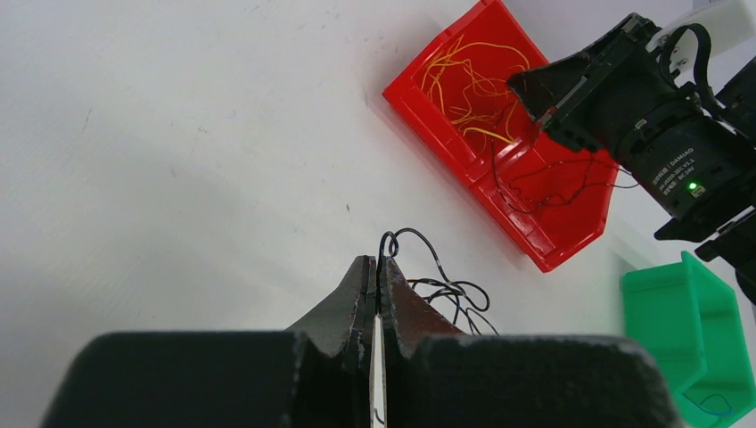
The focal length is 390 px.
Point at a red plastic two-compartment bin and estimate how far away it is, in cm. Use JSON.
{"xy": [539, 185], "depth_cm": 46.4}
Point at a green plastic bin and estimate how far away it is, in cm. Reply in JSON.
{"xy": [681, 302], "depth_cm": 43.6}
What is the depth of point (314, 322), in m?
0.081
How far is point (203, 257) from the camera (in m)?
0.249
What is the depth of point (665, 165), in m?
0.244
